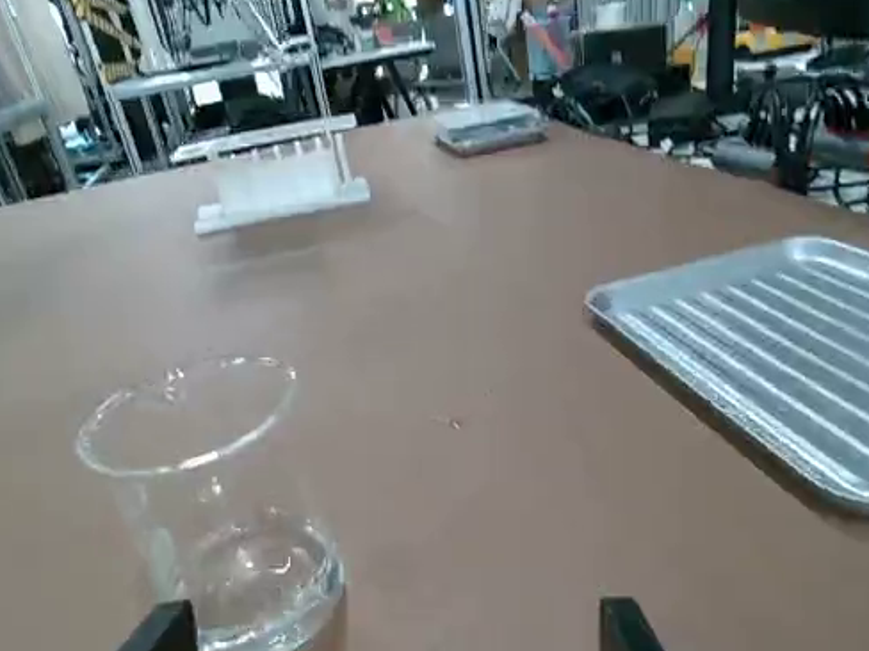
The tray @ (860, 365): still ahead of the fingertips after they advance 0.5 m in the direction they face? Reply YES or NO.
NO.
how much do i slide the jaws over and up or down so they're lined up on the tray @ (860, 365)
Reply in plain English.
You'd go 0.234 m right and 0.027 m up.
